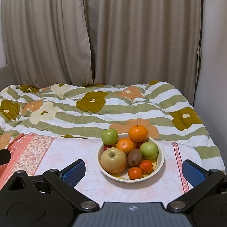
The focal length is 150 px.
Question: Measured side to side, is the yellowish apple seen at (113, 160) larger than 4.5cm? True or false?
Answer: True.

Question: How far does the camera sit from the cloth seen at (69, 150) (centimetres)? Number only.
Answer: 48.5

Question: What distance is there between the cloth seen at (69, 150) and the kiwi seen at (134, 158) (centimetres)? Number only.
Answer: 24.0

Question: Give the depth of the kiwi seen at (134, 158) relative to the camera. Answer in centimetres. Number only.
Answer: 39.6

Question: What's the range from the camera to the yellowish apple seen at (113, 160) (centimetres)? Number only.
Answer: 38.4

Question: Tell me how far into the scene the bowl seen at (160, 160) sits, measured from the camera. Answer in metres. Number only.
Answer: 0.419

